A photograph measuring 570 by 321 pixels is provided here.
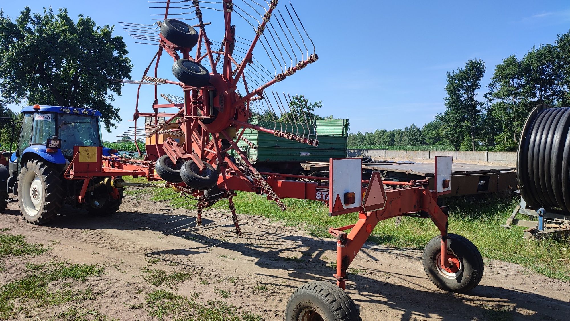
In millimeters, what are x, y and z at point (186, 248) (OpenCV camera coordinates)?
(-1774, 1590, 6344)

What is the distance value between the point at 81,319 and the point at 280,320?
6.77 ft

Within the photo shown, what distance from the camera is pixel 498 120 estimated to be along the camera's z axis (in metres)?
47.7

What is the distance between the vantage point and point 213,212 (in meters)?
9.51

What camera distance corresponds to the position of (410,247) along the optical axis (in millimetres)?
6508

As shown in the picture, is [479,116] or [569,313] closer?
[569,313]

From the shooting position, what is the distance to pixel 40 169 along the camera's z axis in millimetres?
7828

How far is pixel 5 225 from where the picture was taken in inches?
309

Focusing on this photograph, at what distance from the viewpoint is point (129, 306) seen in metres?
3.96

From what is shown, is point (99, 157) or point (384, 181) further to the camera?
point (99, 157)

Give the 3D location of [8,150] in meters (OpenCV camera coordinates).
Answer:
(-24.85, -0.93, 31.59)

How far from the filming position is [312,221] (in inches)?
330

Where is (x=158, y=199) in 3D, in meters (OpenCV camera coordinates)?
(-4.15, 1.28, 11.59)

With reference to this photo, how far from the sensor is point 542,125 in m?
6.67

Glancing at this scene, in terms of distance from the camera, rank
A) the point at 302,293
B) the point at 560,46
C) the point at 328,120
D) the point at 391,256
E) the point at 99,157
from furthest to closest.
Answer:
the point at 560,46 → the point at 328,120 → the point at 99,157 → the point at 391,256 → the point at 302,293

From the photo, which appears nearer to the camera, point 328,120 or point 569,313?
point 569,313

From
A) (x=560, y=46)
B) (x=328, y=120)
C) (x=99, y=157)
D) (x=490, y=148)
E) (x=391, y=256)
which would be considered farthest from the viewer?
(x=490, y=148)

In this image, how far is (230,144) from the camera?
5.46 m

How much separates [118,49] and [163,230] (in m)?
24.9

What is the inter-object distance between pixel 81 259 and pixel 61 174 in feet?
11.5

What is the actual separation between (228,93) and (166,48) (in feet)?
4.75

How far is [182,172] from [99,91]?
81.5 feet

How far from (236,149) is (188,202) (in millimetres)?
1246
